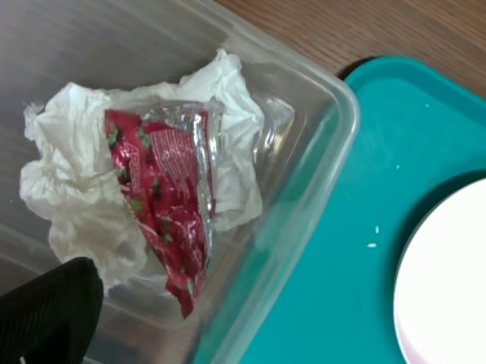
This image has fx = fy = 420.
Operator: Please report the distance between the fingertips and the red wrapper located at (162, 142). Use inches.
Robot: roughly 6.5 inches
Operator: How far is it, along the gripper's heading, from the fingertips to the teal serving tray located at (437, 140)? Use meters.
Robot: roughly 0.223 meters
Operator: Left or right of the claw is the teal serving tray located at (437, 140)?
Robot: right
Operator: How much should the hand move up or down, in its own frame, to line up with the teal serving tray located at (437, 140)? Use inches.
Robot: 3.0 inches down
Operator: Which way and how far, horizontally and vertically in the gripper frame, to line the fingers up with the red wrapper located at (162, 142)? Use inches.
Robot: 3.1 inches left / 1.5 inches down
